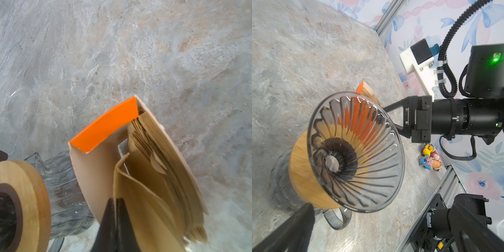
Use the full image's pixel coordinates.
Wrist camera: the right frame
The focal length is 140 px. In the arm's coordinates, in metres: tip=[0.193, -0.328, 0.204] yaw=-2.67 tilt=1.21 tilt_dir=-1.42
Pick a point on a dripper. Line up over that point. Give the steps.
Dripper: pixel (355, 150)
Where the gripper would land: (362, 214)
Offset right in the image ≈ 0.017 m, after correcting for the viewing angle (in raw pixels, the point is left of the landing spot)
Offset up in the image ≈ 0.080 m
Image right, in the arm's axes = (cos(yaw), sin(yaw)) = (cos(-2.67), sin(-2.67)) = (-0.891, -0.454)
Image up, in the arm's axes = (-sin(yaw), cos(yaw)) = (0.454, -0.891)
Move = offset right × image right + offset up × image up = 0.017 × (-0.891, -0.454) + 0.080 × (0.454, -0.891) = (0.021, -0.079) m
Target = tip + move = (0.193, -0.328) + (0.021, -0.079) = (0.214, -0.407) m
Distance to move = √(0.021² + (-0.079)²) = 0.082 m
Lined up before the move (within 0.02 m)? 0.082 ≥ 0.02, so no
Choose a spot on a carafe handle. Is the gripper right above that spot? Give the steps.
Carafe handle: pixel (335, 220)
Where the gripper would land: (362, 214)
Offset right in the image ≈ 0.039 m, after correcting for the viewing angle (in raw pixels, the point is left of the landing spot)
Offset up in the image ≈ 0.008 m, after correcting for the viewing angle (in raw pixels, the point is below the landing spot)
Image right, in the arm's axes = (cos(yaw), sin(yaw)) = (cos(-2.67), sin(-2.67)) = (-0.891, -0.454)
Image up, in the arm's axes = (-sin(yaw), cos(yaw)) = (0.454, -0.891)
Move = offset right × image right + offset up × image up = 0.039 × (-0.891, -0.454) + 0.008 × (0.454, -0.891) = (-0.031, -0.025) m
Target = tip + move = (0.193, -0.328) + (-0.031, -0.025) = (0.162, -0.353) m
Distance to move = √((-0.031)² + (-0.025)²) = 0.040 m
Lined up (within 0.02 m)? 0.040 ≥ 0.02, so no
